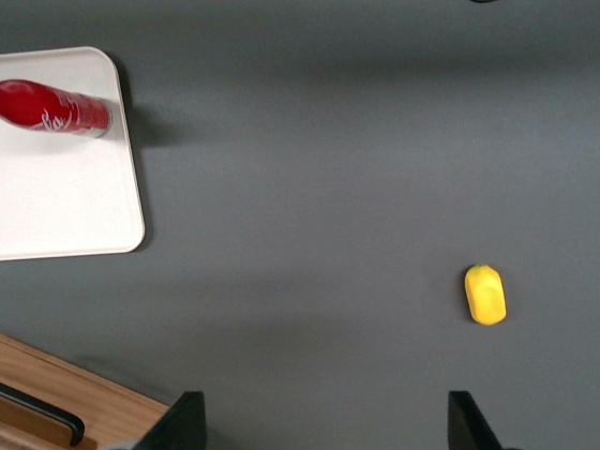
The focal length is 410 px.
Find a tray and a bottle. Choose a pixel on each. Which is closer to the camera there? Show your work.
Tray: at (70, 200), depth ≈ 57.0 cm
Bottle: at (32, 106), depth ≈ 42.5 cm
Comparison: 42.5 < 57.0
Closer to the camera: bottle
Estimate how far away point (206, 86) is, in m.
0.531
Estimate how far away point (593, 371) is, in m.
0.584
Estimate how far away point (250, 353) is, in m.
0.605
